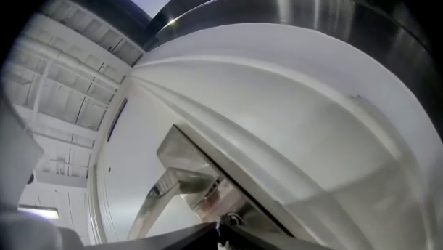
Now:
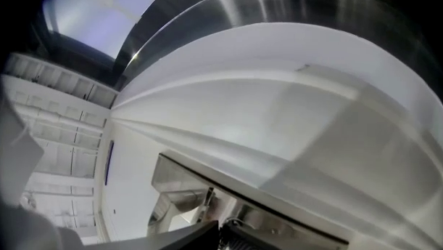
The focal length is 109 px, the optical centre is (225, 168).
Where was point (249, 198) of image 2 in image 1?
[255, 200]
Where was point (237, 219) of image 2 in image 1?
[236, 214]
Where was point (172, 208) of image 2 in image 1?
[177, 187]
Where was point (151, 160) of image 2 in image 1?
[162, 129]
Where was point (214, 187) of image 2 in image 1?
[224, 178]
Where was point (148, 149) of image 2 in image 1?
[163, 117]
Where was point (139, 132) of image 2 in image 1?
[158, 97]
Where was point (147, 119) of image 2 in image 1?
[170, 86]
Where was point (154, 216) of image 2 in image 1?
[157, 188]
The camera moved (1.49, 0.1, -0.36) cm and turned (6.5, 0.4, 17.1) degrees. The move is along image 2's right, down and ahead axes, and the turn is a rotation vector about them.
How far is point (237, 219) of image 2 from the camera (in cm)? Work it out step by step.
In image 1: (236, 214)
Lens distortion: small
Without the rotation = (236, 214) rotated by (-6.5, -0.4, -17.1) degrees = (251, 224)
Parallax in x = 251 - 237 = 14 px
Pixels from centre = 251 - 225 = 26 px
Depth = (focal length · move right - pixels from centre · move ahead) / parallax = (109 · 1.49 - 26 · (-0.36)) / 14 = (162.41 - (-9.36)) / 14 = 171.77 / 14 = 12.3 cm
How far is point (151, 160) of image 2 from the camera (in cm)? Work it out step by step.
In image 1: (162, 129)
Lens distortion: too large to triangulate
Depth ≈ 22.9 cm
